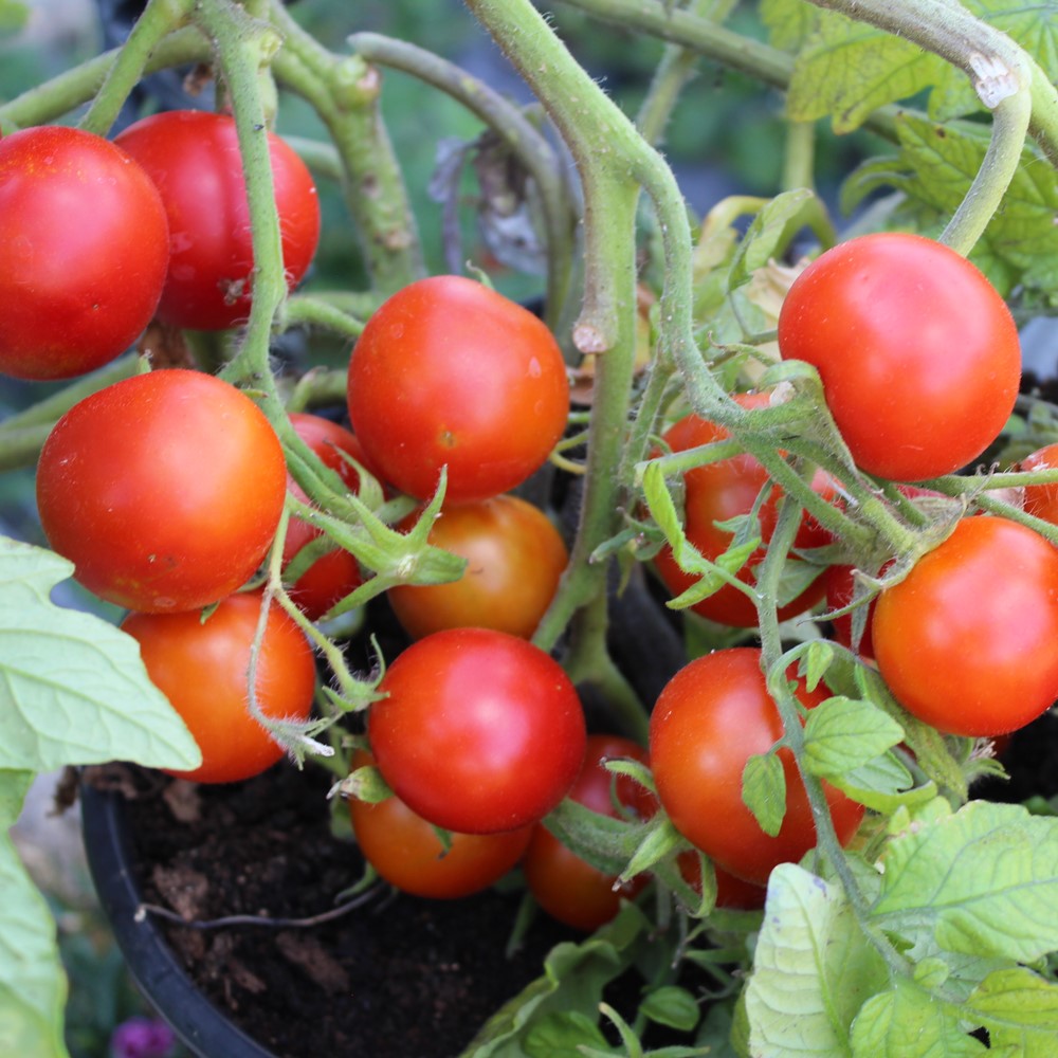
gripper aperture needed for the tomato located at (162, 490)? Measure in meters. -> 0.039 meters
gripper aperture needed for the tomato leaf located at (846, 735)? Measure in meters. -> 0.014 meters
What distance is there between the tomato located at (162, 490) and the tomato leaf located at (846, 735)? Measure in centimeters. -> 11.6 centimeters
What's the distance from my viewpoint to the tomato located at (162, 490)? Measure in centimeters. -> 30.6 centimeters
